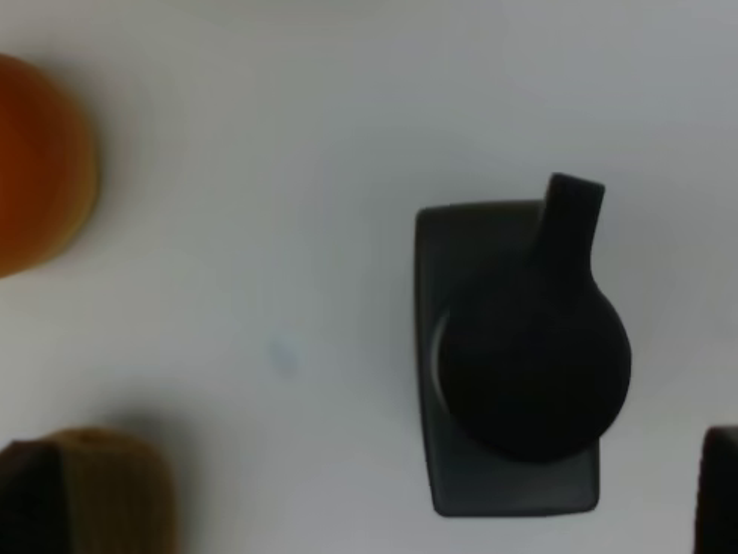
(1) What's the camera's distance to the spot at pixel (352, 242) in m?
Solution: 0.300
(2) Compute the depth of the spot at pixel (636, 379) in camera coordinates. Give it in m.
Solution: 0.296
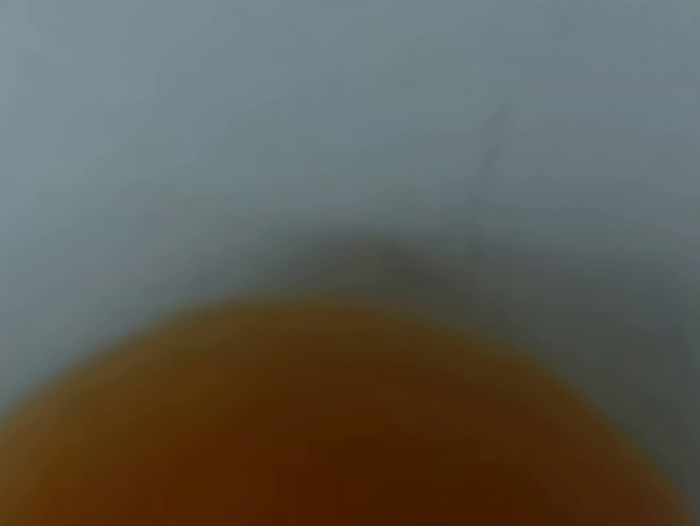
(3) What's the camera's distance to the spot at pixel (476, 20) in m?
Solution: 0.134
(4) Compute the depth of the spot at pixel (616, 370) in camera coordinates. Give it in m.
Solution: 0.142
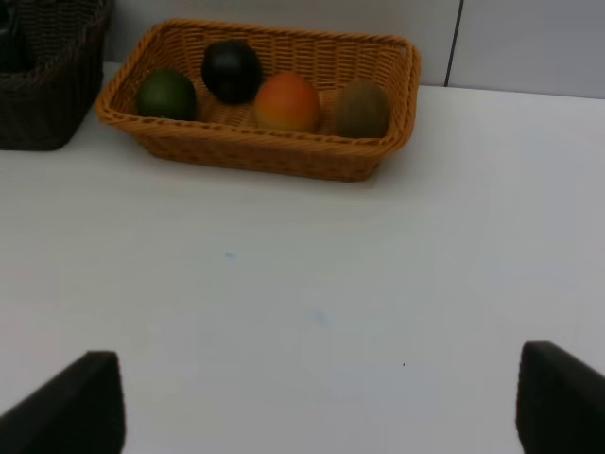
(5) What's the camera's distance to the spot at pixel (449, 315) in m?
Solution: 0.447
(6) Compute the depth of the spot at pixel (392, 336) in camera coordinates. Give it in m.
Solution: 0.435
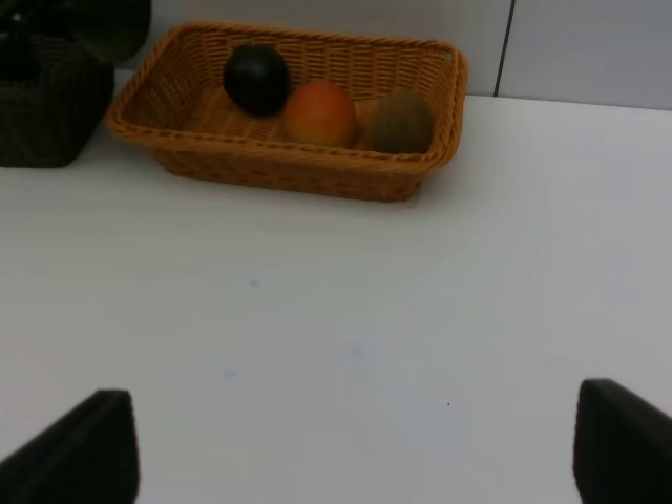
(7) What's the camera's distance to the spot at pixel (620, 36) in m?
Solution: 0.599
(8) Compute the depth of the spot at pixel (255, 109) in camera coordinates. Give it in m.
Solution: 0.618
